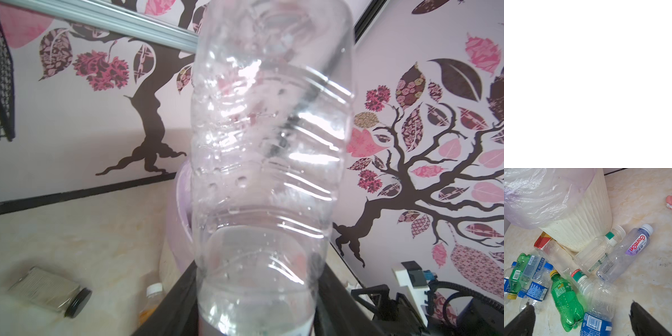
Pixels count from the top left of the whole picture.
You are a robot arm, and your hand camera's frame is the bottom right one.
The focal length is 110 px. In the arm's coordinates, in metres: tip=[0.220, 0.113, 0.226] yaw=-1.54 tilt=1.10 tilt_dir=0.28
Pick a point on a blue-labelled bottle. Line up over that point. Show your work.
Blue-labelled bottle: pixel (596, 322)
Spot straight below the gripper: (623, 320)
Offset right in the image ~ -0.045 m
Offset up in the image ~ -0.007 m
Image right, in the arm's axes = (cos(yaw), sin(yaw)) = (cos(-1.54), sin(-1.54)) = (0.031, -1.000)
Image up, in the arm's axes = (-sin(yaw), cos(yaw)) = (1.000, 0.031)
Move = offset right * image right + offset up * image up = -0.045 * (0.031, -1.000) + (-0.007) * (1.000, 0.031) = (-0.008, 0.045) m
New position = tip + move = (0.220, 0.113) + (-0.008, 0.045) = (0.212, 0.158) m
Length of the move = sqrt((-0.008)**2 + 0.045**2) = 0.046 m
Already lined up (within 0.02 m)? 0.046 >= 0.02, so no
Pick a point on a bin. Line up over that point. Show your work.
Bin: pixel (582, 221)
Spot straight below the gripper: (623, 320)
Offset right in the image ~ -0.038 m
Offset up in the image ~ 0.186 m
Image right, in the arm's axes = (cos(yaw), sin(yaw)) = (cos(-1.54), sin(-1.54)) = (0.031, -1.000)
Image up, in the arm's axes = (-sin(yaw), cos(yaw)) = (1.000, 0.031)
Move = offset right * image right + offset up * image up = -0.038 * (0.031, -1.000) + 0.186 * (1.000, 0.031) = (0.185, 0.044) m
New position = tip + move = (0.220, 0.113) + (0.185, 0.044) = (0.405, 0.157) m
Length of the move = sqrt(0.185**2 + 0.044**2) = 0.190 m
Already lined up (within 0.02 m)? 0.190 >= 0.02, so no
